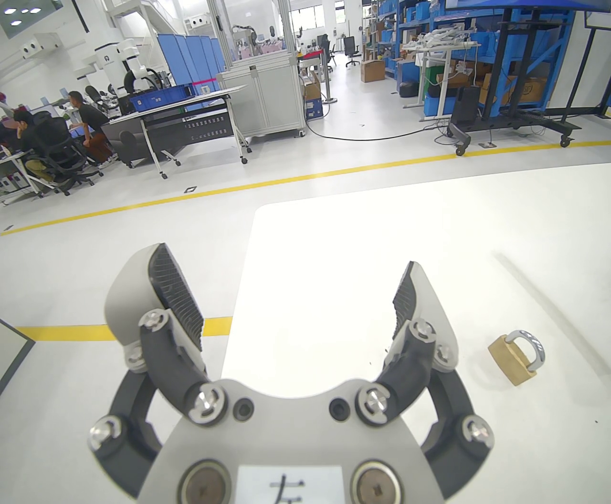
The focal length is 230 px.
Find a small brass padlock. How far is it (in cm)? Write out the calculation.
Position in the image: (513, 361)
Endpoints: (505, 334), (534, 375)
Span in pixels = sqrt((534 - 505)**2 + (375 - 334)**2) = 50 px
Actual span ~ 4.6 cm
Depth = focal length * actual span / span in pixels = 230 * 4.6 / 50 = 21.2 cm
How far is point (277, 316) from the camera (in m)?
0.330
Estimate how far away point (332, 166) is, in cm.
219.7
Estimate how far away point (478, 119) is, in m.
2.007
